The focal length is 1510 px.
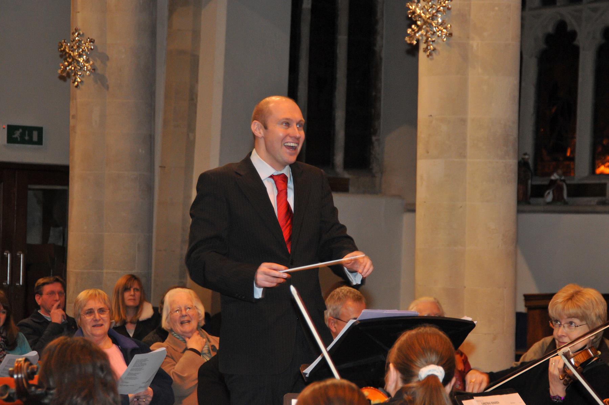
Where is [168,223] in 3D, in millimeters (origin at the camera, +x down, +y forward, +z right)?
(241, 17187, -1545)

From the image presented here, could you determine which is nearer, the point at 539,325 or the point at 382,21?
the point at 539,325

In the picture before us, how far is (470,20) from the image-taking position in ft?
37.0

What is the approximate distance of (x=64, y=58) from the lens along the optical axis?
14.8 metres

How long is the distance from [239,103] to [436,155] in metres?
5.04

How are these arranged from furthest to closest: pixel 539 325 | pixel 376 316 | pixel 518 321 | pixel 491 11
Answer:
1. pixel 518 321
2. pixel 539 325
3. pixel 491 11
4. pixel 376 316

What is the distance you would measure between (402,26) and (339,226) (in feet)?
47.1

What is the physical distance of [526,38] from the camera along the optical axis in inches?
829

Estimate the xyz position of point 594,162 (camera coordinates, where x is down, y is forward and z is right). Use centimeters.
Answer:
(-53, 2019, 388)

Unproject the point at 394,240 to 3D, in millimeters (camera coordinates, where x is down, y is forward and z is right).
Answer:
(499, 19812, 1178)

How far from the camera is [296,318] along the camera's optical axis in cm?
582

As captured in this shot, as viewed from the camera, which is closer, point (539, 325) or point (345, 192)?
point (539, 325)

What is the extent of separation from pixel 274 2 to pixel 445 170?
5.92 meters

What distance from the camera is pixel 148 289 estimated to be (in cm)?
1505

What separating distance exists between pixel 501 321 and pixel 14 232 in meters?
8.23

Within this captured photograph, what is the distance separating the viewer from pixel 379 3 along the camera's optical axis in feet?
67.6

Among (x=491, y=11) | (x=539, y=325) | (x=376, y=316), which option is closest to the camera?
(x=376, y=316)

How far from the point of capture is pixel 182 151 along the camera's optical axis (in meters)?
17.0

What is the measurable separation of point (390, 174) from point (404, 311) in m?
15.2

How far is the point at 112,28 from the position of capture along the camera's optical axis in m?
14.7

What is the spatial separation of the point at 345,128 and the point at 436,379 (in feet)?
53.8

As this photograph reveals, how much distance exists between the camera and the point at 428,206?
11539 mm

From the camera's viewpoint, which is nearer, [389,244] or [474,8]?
[474,8]
